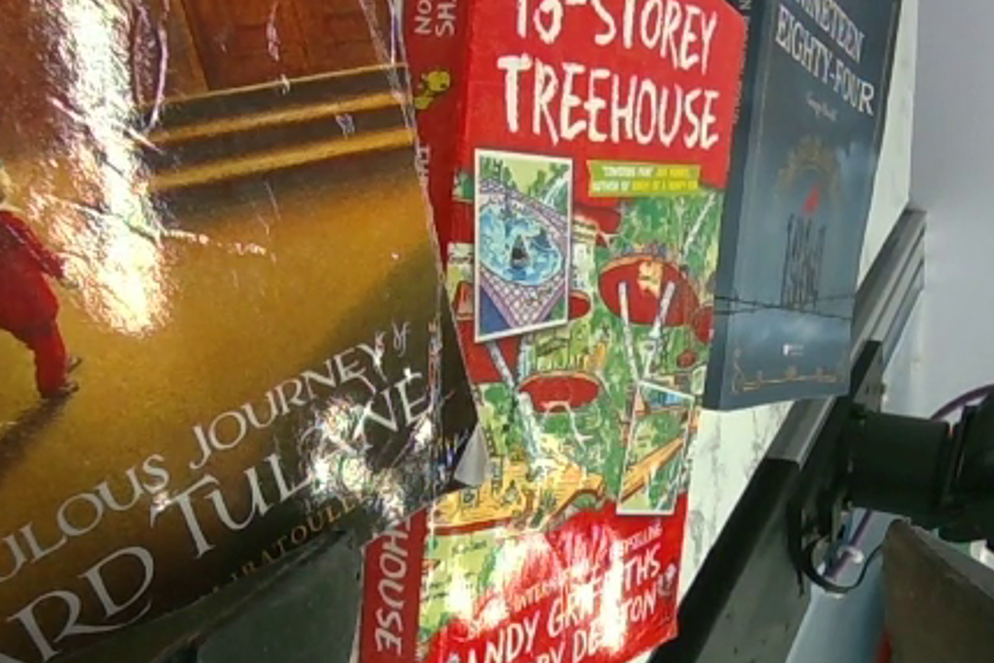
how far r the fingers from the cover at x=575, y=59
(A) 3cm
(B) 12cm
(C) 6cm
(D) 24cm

(B)

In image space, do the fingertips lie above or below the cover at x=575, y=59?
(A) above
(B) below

(B)

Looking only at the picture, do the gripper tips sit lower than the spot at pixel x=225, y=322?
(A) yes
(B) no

(A)

